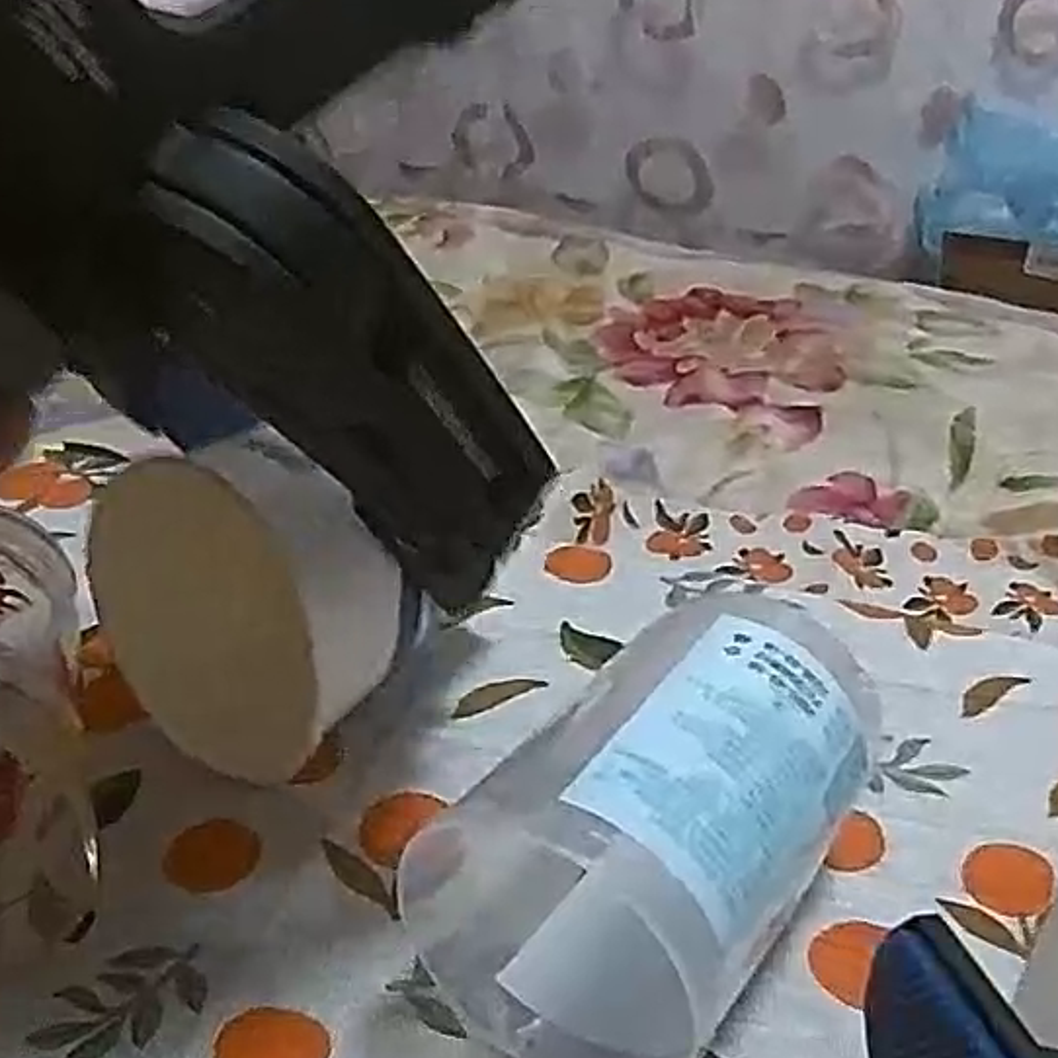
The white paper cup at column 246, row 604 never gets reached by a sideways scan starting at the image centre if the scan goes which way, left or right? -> Right.
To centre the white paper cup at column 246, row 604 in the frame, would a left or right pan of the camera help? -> Left.
